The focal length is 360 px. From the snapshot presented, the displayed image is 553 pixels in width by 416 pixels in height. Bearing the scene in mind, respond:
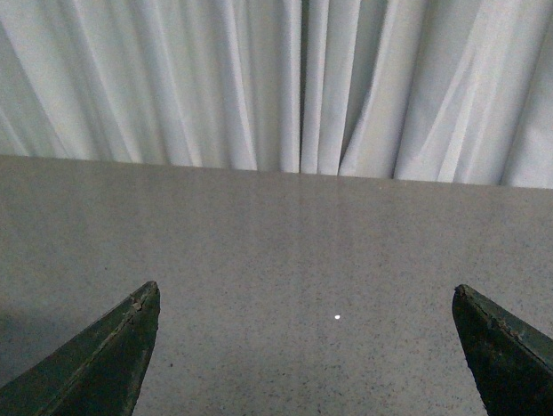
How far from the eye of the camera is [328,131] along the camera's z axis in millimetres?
615

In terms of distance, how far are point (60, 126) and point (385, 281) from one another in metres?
0.718

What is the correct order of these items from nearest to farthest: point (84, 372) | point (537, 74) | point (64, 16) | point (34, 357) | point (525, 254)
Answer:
point (84, 372) < point (34, 357) < point (525, 254) < point (537, 74) < point (64, 16)

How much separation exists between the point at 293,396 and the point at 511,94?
0.542 metres

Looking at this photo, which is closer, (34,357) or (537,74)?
(34,357)

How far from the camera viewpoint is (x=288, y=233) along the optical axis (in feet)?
1.703

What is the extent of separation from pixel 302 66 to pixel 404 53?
0.511 ft

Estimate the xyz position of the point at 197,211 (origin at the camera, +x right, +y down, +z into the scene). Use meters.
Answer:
(-0.129, 0.006, 0.581)

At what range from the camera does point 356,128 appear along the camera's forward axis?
59.8 centimetres

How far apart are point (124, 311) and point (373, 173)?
0.626 metres

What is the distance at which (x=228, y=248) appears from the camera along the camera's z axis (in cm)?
49.2

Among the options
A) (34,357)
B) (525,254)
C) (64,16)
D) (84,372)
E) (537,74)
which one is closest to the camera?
(84,372)

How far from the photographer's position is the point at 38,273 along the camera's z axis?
1.503 feet

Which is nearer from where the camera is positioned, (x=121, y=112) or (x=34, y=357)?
(x=34, y=357)

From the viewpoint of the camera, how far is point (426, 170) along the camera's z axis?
2.011 ft

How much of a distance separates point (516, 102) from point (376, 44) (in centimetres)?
24.1

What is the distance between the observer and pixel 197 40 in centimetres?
60.9

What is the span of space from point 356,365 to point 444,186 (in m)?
0.408

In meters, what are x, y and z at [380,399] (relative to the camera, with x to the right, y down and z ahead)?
(0.089, 0.165, 0.300)

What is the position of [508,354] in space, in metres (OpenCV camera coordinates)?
(0.051, 0.032, 0.077)

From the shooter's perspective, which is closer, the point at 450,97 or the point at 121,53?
the point at 450,97

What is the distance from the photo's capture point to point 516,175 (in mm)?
591

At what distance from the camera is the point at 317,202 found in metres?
0.593
